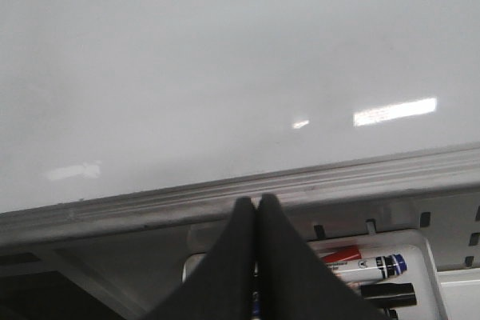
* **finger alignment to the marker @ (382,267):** right by 9 cm, down by 14 cm
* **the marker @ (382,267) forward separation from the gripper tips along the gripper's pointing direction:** 14 cm
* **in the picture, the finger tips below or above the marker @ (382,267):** above
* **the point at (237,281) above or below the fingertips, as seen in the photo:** below
